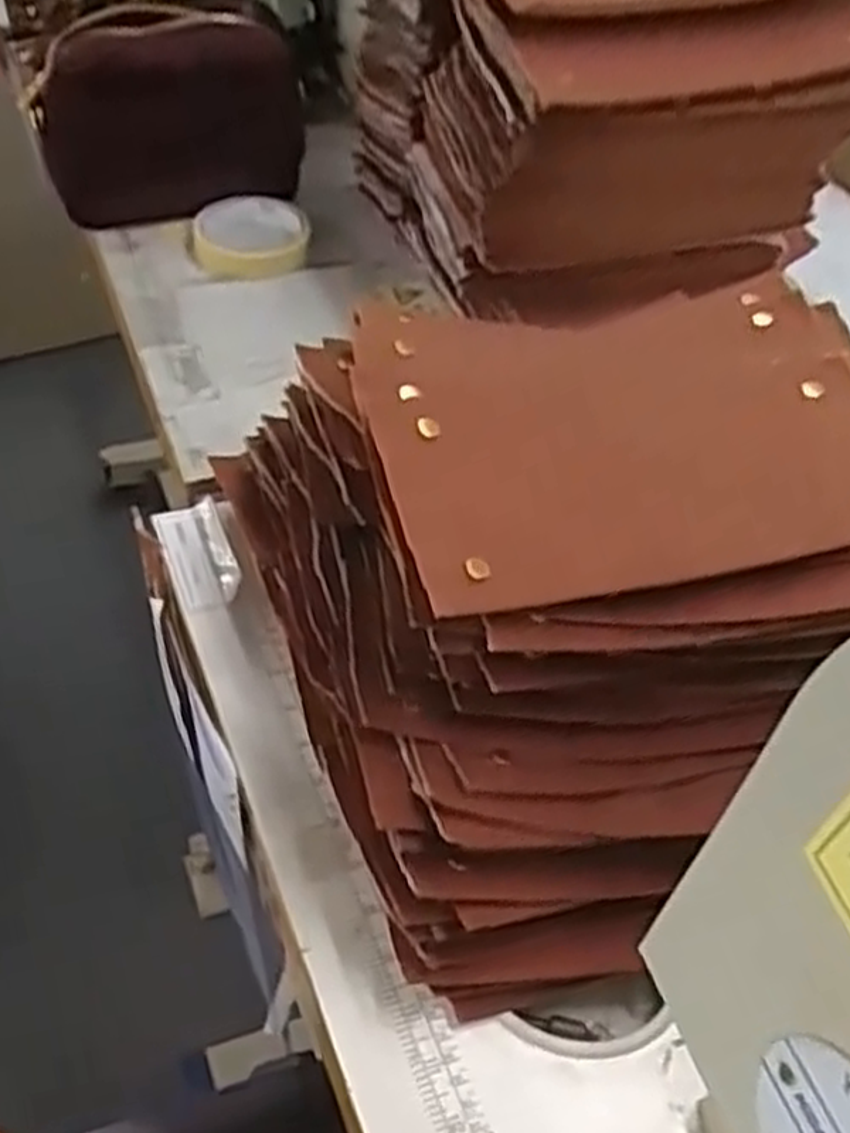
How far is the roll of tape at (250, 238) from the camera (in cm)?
83.6
